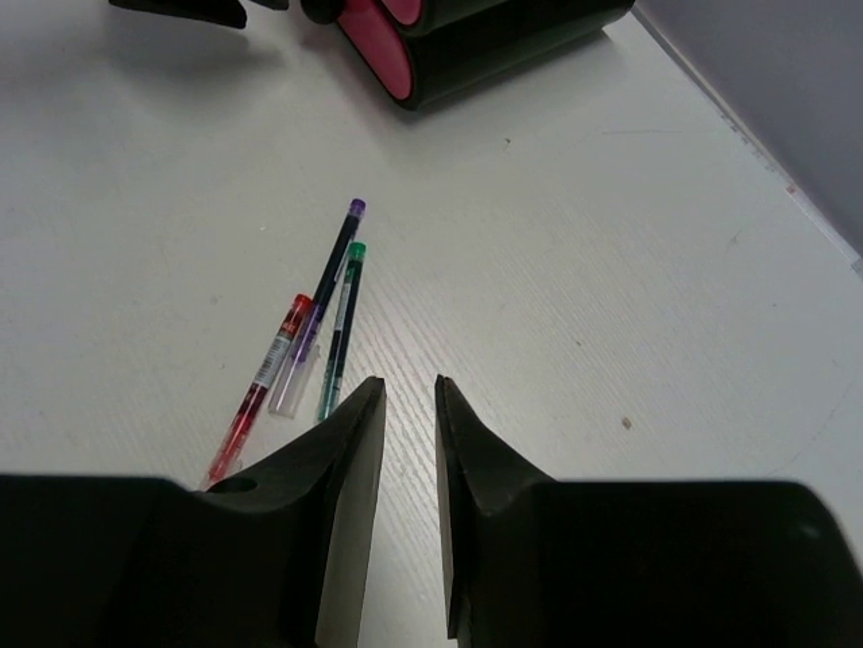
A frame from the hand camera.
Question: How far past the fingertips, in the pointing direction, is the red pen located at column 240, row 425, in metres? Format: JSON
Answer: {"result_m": 0.058}

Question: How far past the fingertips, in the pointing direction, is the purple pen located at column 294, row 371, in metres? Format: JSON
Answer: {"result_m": 0.090}

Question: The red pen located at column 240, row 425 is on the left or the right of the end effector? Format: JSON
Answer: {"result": "left"}

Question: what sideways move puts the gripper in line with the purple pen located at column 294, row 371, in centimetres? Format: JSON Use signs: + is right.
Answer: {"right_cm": -7.2}

